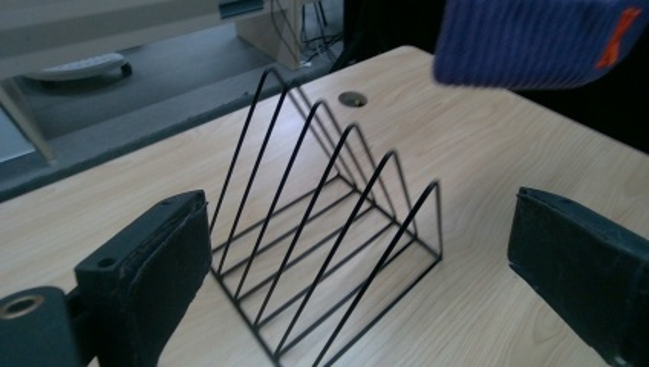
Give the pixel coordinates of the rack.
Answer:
(329, 230)

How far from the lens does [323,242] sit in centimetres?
35.2

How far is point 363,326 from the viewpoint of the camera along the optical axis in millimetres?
295

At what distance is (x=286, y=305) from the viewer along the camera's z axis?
303 mm

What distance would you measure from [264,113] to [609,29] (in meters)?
0.41

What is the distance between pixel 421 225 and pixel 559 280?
0.30 metres

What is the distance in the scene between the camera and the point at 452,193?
411 mm

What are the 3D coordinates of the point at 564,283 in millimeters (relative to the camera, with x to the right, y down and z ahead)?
(55, 23, 75)

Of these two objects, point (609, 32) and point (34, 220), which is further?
point (34, 220)

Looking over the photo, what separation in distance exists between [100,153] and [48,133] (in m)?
0.27

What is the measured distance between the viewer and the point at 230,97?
155.7 cm

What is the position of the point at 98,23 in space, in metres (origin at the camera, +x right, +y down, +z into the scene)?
(-0.747, -0.530, 1.093)

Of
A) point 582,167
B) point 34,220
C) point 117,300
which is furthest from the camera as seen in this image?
point 582,167

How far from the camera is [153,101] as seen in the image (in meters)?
1.50

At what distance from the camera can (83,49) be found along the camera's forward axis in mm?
1102

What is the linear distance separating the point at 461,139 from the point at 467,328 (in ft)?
0.92

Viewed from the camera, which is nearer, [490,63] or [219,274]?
[490,63]

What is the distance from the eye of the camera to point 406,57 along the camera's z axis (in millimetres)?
663
